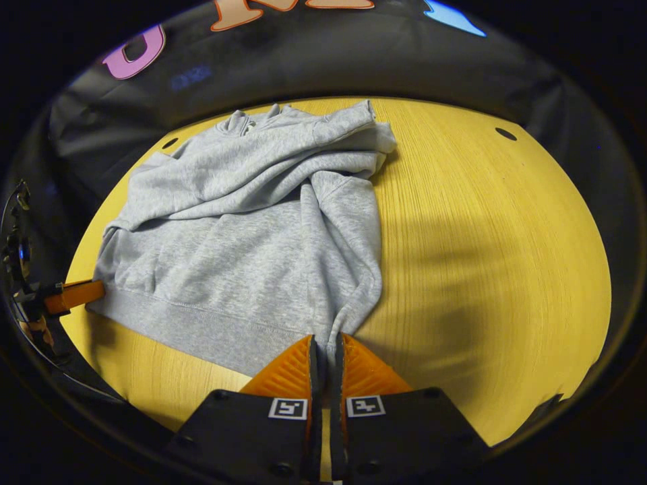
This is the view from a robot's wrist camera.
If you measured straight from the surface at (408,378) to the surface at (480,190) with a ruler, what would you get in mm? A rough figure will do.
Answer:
Approx. 245 millimeters.
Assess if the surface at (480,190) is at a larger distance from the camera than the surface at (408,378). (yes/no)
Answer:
Yes.
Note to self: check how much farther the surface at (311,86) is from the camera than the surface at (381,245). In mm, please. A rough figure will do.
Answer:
Approx. 207 millimeters.
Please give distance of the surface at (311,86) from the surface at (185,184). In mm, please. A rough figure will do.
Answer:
Approx. 413 millimeters.
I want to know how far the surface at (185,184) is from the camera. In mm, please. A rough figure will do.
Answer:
Approx. 224 millimeters.
